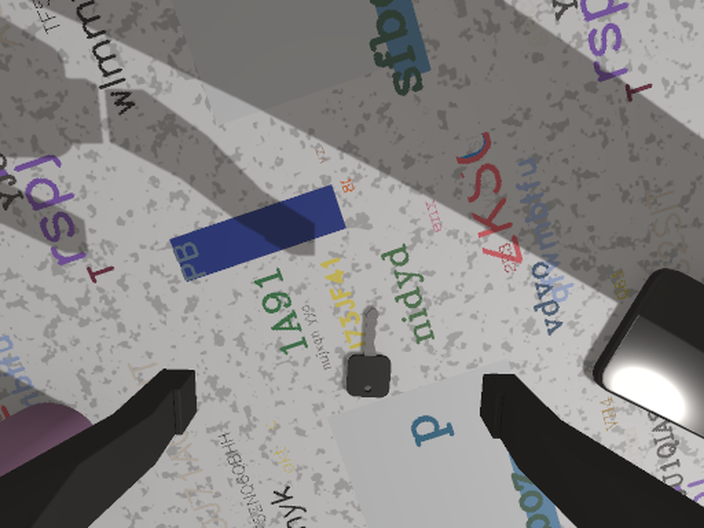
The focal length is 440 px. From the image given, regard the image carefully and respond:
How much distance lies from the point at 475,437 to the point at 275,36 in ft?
0.785

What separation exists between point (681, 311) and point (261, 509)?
0.257 metres

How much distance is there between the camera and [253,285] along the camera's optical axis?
231 millimetres

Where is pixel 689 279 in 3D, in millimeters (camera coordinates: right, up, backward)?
(178, -8, -230)

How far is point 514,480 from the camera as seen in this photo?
0.255 meters

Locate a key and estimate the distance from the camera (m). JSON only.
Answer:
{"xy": [369, 366], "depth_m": 0.238}

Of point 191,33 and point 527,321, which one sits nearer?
point 191,33

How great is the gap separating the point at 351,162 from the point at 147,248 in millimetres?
114

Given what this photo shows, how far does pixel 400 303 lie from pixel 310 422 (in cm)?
8.5

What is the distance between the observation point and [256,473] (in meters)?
0.249

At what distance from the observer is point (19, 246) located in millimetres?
224

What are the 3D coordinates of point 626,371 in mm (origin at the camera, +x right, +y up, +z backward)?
(149, -59, -238)

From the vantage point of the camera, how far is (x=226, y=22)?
0.209 metres

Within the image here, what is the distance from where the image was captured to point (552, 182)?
0.227 meters

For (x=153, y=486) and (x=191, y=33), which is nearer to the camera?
(x=191, y=33)

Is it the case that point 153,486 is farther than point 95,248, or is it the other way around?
point 153,486

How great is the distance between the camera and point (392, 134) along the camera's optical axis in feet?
0.724

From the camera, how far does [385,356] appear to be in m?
0.238
